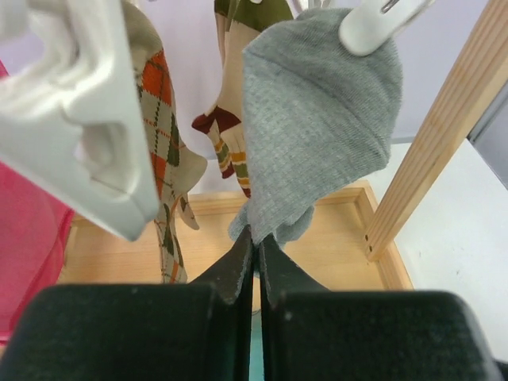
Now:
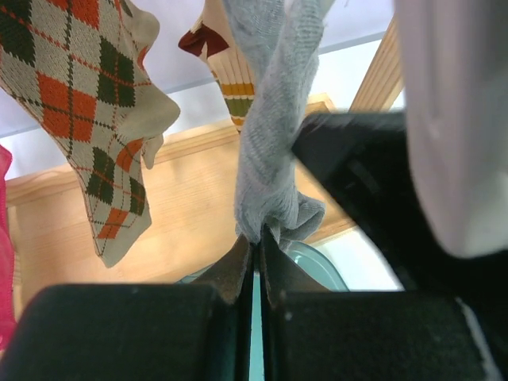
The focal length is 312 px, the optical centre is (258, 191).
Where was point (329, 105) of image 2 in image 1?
[370, 194]
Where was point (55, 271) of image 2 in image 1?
hidden
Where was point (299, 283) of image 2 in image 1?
on the gripper
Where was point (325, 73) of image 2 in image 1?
hidden
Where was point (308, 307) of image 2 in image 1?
on the gripper
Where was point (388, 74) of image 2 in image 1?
[417, 171]
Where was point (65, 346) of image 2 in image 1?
on the gripper
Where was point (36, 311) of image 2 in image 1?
on the gripper
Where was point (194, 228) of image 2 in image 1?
hidden
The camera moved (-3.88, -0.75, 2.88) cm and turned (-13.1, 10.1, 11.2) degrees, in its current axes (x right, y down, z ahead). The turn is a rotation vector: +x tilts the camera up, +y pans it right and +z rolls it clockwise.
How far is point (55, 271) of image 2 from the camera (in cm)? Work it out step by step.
In image 1: hidden, so can't triangulate
Depth by eye: about 43.7 cm
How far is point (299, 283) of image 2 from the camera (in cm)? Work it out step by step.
In image 1: it moves with the camera, so can't triangulate
Depth by eye: about 8.3 cm
